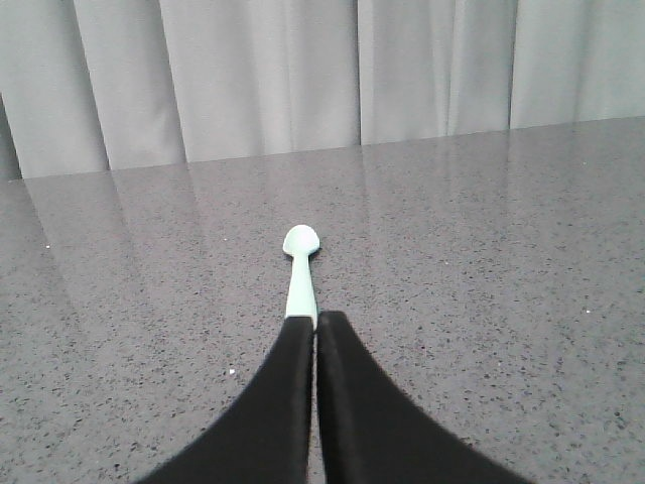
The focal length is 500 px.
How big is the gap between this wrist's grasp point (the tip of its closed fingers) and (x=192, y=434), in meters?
0.169

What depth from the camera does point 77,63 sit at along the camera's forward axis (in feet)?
2.365

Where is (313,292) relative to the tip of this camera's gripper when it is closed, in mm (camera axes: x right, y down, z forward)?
(2, 24, 250)

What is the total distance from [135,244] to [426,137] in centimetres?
47.5

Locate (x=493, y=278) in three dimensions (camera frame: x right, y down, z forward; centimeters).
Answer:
(13.3, 4.3, 36.7)

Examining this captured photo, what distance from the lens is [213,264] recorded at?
0.435 metres

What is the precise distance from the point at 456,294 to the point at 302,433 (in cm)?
30.1

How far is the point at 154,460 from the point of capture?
9.59 inches

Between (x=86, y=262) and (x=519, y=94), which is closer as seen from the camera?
(x=86, y=262)

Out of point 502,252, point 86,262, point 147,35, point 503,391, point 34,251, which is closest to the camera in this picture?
point 503,391

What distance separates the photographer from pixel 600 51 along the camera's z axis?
0.749m

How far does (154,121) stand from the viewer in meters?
0.753

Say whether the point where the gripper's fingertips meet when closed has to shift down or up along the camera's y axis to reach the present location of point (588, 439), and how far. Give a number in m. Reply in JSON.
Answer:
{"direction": "down", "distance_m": 0.070}

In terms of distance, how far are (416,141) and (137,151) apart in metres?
0.425

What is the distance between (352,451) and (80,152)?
0.798m

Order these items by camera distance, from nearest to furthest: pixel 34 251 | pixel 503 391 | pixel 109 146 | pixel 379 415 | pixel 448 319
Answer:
pixel 379 415
pixel 503 391
pixel 448 319
pixel 34 251
pixel 109 146

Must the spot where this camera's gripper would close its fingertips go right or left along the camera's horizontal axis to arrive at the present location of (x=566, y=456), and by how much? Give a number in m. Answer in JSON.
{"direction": "right", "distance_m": 0.113}

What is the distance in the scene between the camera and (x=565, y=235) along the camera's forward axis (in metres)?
0.421

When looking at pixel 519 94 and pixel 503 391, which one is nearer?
pixel 503 391

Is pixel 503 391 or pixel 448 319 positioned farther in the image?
pixel 448 319

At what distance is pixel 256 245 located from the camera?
463 mm

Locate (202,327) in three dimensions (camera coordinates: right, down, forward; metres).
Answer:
(-0.075, 0.074, 0.347)

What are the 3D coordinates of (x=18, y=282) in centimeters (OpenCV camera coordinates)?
(-25.5, 5.5, 44.0)

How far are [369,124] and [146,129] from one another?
0.336 meters

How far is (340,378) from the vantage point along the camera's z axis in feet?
0.287

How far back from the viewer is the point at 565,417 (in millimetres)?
243

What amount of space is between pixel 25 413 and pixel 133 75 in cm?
55.3
